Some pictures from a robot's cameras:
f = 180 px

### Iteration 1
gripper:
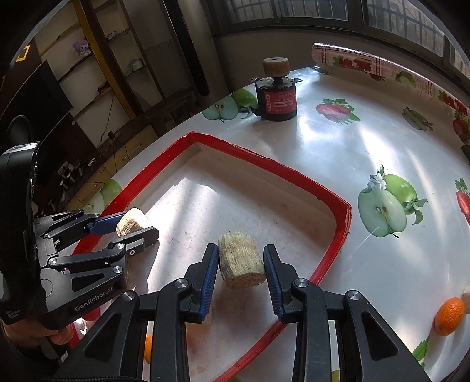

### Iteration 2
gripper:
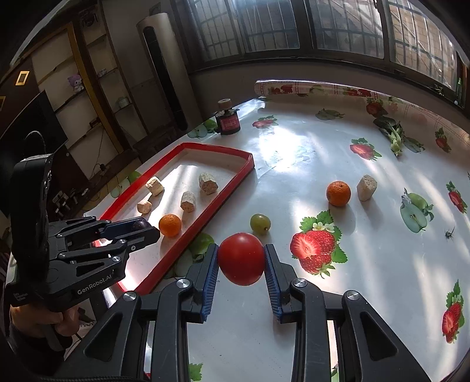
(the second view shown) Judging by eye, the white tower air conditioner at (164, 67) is 135 centimeters from the camera.
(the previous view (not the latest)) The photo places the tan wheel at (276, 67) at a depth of 18 centimeters.
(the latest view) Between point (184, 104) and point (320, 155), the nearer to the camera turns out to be point (320, 155).
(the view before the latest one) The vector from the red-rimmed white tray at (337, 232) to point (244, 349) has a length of 11 centimeters.
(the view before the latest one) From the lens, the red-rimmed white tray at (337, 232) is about 12 centimeters away.
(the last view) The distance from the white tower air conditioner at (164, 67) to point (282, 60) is 116 centimeters.
